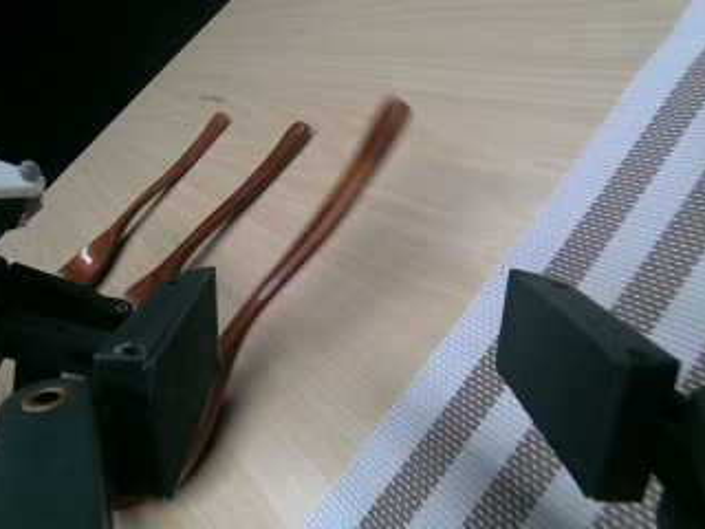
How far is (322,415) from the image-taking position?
164mm

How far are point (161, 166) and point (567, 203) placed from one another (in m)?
0.298

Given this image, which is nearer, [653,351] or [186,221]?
[653,351]

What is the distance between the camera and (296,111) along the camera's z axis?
30.3 cm

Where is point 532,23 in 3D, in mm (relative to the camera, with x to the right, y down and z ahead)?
(85, -115, 235)

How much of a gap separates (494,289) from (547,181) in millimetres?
47

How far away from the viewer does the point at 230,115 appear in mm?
350

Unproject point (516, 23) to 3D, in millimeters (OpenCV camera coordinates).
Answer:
(80, -119, 242)

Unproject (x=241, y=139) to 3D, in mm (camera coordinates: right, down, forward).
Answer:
(-76, -84, 319)

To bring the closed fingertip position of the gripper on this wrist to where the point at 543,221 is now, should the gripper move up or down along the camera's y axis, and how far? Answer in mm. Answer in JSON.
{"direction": "up", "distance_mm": 21}

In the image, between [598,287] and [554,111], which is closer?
[598,287]

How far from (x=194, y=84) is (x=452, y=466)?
1.345 ft

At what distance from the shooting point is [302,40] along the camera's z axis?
1.194 feet

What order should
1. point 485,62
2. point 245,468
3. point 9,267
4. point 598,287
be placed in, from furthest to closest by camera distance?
point 485,62 → point 9,267 → point 245,468 → point 598,287

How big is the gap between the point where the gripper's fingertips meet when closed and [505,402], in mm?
61

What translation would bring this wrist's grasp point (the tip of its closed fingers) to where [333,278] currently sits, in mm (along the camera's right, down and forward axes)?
(-7, 0, 88)

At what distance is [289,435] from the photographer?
0.166 metres

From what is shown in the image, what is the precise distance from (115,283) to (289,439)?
0.185 meters

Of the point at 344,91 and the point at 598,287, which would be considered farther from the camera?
the point at 344,91

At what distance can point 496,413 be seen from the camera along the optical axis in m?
0.138

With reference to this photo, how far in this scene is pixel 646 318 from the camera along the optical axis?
0.135 meters

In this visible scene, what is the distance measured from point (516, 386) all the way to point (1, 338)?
17.7cm

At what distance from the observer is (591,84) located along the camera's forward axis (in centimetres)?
19.4

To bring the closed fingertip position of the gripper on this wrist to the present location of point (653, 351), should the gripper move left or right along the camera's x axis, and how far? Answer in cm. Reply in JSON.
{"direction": "right", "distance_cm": 4.1}

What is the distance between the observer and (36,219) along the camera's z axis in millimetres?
442

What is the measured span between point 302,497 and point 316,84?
24.9 centimetres

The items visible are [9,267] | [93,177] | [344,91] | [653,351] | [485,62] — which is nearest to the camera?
[653,351]
